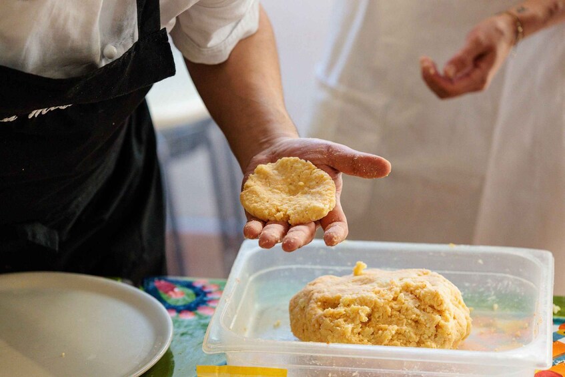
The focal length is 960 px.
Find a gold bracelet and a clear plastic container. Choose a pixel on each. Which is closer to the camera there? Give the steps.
Gold bracelet: at (517, 27), depth ≈ 130.8 cm
Clear plastic container: at (472, 269), depth ≈ 106.1 cm
Comparison: 106.1 < 130.8
Closer: clear plastic container
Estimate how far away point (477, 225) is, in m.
1.485
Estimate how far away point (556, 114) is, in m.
1.375
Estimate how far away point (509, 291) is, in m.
1.043
